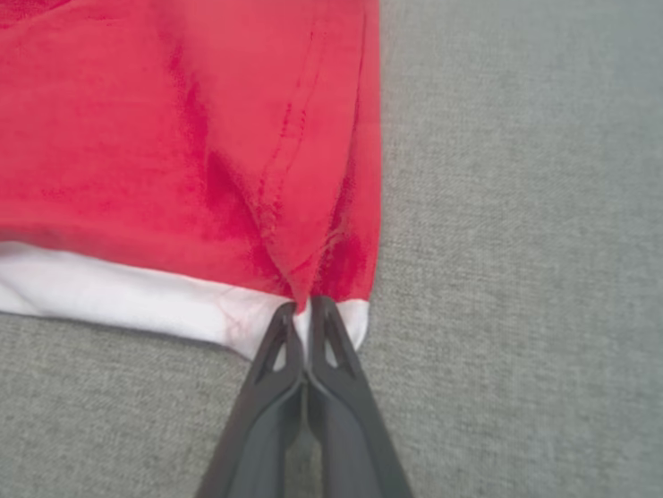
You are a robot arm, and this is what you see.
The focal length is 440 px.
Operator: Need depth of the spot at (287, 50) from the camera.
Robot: Seen from the camera, the spot at (287, 50) lies at a depth of 133 mm.
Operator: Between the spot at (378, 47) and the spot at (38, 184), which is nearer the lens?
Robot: Of the spot at (38, 184) and the spot at (378, 47), the one in front from the camera's view is the spot at (38, 184).
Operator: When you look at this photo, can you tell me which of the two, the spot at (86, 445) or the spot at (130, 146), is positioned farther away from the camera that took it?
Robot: Of the spot at (86, 445) and the spot at (130, 146), the one with the larger depth is the spot at (130, 146).
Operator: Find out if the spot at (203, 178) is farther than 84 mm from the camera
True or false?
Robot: True
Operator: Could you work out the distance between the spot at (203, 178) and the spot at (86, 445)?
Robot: The spot at (86, 445) lies at a distance from the spot at (203, 178) of about 66 mm.
